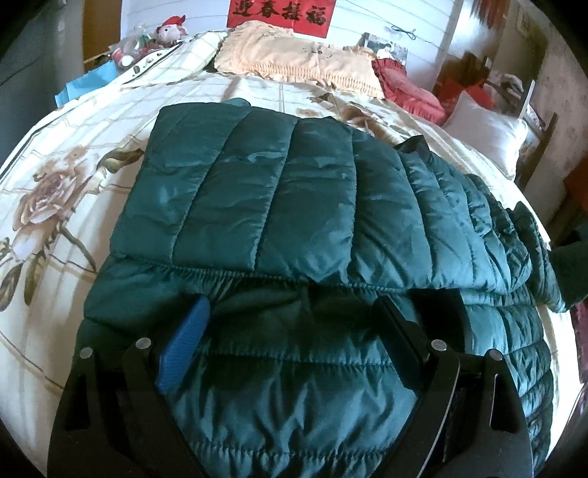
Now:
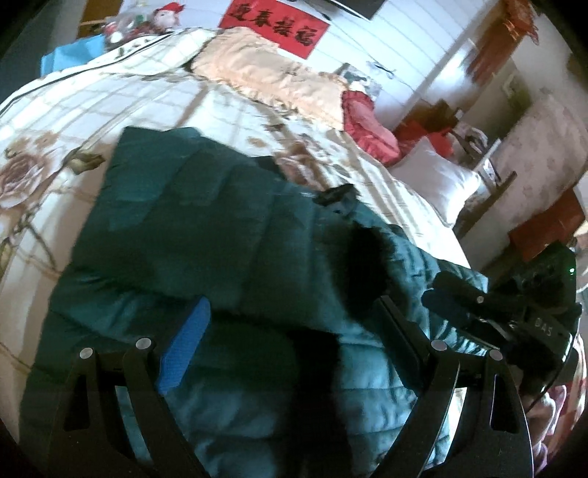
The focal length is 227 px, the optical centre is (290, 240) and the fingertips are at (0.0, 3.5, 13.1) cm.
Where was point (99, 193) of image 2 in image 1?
[141, 168]
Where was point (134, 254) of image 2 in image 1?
[193, 223]
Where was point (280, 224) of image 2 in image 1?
[376, 166]
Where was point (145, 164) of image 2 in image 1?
[194, 127]
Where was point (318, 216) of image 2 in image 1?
[405, 160]
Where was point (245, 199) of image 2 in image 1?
[323, 144]
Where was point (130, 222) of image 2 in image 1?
[186, 187]
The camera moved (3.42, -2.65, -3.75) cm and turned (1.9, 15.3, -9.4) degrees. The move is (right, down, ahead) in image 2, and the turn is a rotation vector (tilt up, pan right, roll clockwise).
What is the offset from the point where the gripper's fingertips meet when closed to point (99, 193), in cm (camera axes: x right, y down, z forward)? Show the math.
Same point in image 1: (141, 168)
Lens distortion: too large to triangulate
Depth: about 13.8 cm
Right of the camera: about -16.2 cm
Down from the camera: about -4.0 cm
Offset = (right, down, depth) - fingertips = (-16.2, -4.0, 13.8) - (0.0, 3.5, 13.1) = (-16.2, -7.5, 0.7) cm
Between the fingers? no
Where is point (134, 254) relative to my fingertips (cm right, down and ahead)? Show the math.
Same point in image 1: (193, 223)
Lens distortion: too large to triangulate
Depth: about 13.4 cm
Right of the camera: about -11.2 cm
Down from the camera: about 1.0 cm
Offset = (right, down, depth) - fingertips = (-11.2, 1.0, 13.4) - (0.0, 3.5, 13.1) = (-11.2, -2.5, 0.3) cm
Between the fingers? no
